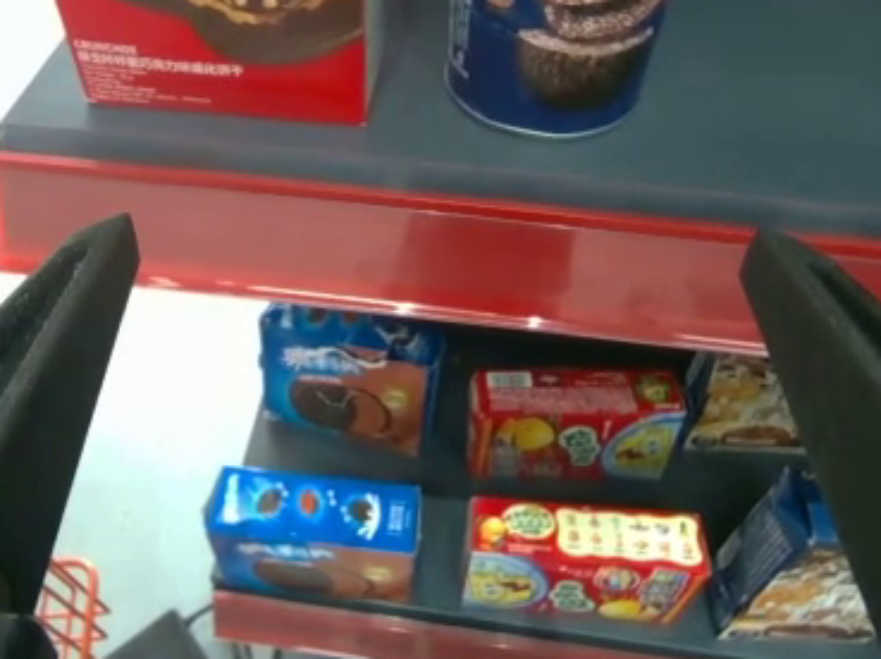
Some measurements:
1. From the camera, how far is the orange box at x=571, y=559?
468 millimetres
